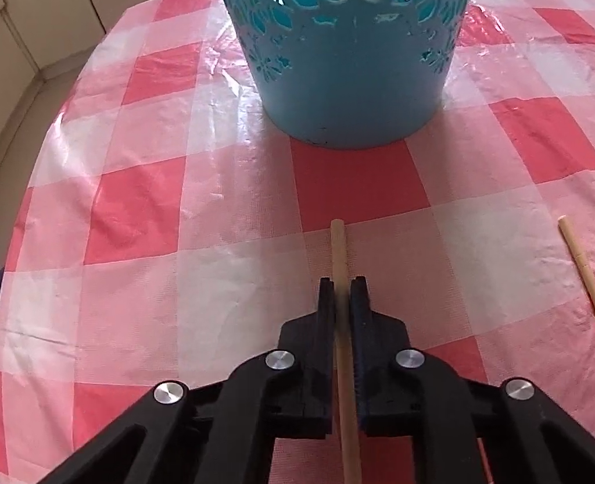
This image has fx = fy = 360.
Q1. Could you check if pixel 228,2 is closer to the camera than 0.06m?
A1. no

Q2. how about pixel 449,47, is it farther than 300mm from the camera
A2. no

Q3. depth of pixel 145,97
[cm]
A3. 20.5cm

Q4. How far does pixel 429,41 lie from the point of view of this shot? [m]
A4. 0.110m

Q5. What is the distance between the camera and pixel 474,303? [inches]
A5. 4.8in

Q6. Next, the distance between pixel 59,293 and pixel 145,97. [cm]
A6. 13.3cm

